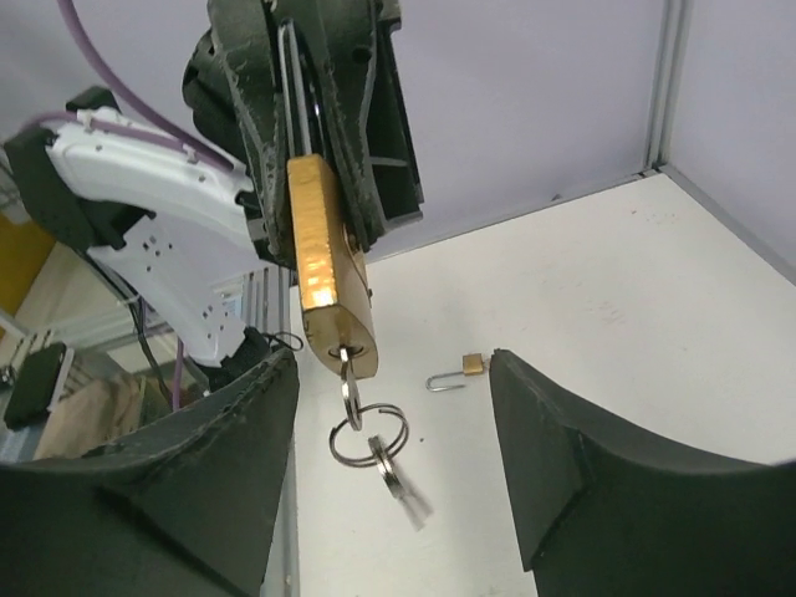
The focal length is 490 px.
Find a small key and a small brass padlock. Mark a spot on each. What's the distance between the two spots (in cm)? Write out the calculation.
Small key: at (404, 491), depth ≈ 55.9 cm
Small brass padlock: at (330, 261), depth ≈ 11.3 cm
Difference across the image ≈ 23.0 cm
Depth difference = 55.9 − 11.3 = 44.6 cm
Straight-line distance = √(difference across the image² + depth difference²) = √(23.0² + 44.6²) = 50.2 cm
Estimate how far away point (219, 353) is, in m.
0.577
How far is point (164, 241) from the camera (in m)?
0.495
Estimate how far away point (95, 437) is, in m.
0.966
